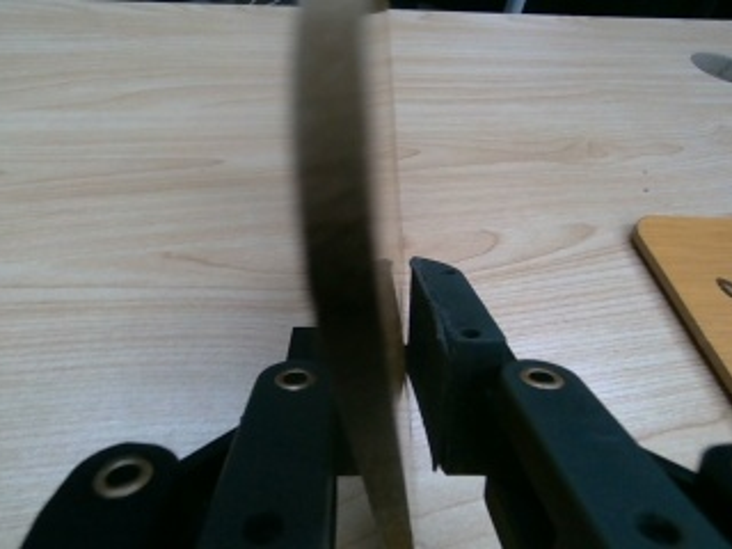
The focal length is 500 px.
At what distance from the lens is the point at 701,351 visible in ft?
0.646

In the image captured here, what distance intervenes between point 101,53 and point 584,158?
27.5 cm

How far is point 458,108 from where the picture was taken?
28.8 cm

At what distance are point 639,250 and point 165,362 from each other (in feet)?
0.675

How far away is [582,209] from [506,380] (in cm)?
19.5

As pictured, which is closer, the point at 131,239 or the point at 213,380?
the point at 213,380

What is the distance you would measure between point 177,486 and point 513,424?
0.145ft

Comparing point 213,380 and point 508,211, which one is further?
point 508,211

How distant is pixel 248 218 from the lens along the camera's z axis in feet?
0.675

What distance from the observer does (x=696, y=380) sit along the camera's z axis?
0.187 metres

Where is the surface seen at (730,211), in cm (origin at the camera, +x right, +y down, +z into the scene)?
(18.5, -3.2, 26.1)

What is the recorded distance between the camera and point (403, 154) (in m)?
0.252

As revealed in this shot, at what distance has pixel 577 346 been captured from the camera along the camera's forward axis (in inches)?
7.43

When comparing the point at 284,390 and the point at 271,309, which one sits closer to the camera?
the point at 284,390

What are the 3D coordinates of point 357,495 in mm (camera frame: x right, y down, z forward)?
(-2, 58, 131)

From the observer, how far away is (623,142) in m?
0.290

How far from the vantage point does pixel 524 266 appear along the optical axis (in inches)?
8.36

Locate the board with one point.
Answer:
(339, 229)
